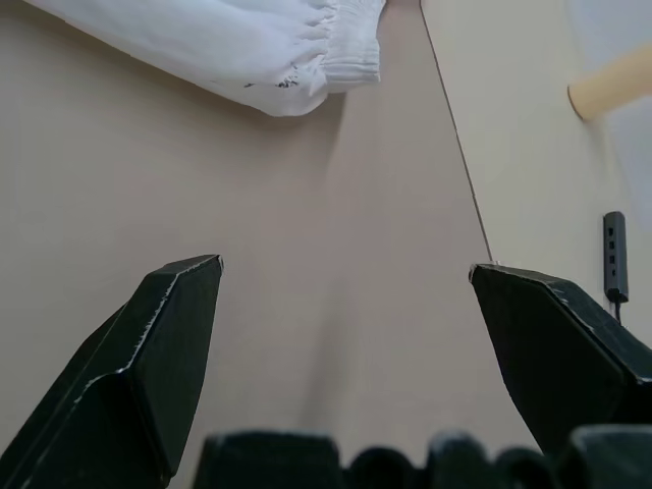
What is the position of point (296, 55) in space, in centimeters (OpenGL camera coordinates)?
(-1.0, 8.1, -17.6)

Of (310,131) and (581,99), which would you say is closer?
(310,131)

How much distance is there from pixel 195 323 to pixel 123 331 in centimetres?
1.9

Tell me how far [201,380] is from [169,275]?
2.5 centimetres

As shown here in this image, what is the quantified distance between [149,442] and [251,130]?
0.143 meters

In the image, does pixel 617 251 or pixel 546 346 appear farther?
pixel 617 251

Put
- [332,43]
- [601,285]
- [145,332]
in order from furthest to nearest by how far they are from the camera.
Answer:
[601,285] > [332,43] > [145,332]

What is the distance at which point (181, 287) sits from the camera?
73mm

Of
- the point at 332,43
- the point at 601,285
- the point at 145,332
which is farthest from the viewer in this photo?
the point at 601,285

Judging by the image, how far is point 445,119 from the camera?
312 millimetres

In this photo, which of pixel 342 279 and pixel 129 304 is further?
pixel 342 279

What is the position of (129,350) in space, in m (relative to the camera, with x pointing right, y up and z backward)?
(-0.028, -0.016, -0.058)

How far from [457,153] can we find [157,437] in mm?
294

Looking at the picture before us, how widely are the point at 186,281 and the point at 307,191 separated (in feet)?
0.404

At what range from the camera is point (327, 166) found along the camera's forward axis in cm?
20.8

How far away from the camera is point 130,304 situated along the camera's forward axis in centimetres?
6.7

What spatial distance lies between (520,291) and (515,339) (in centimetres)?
1.0

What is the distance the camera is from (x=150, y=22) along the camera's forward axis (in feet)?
0.479

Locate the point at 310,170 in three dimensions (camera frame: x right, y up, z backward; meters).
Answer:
(-0.005, 0.035, -0.199)

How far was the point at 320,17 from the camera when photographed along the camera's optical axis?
191mm

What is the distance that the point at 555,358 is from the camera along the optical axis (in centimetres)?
6.8

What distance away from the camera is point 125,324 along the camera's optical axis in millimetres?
63

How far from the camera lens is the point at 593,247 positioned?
17.97 inches
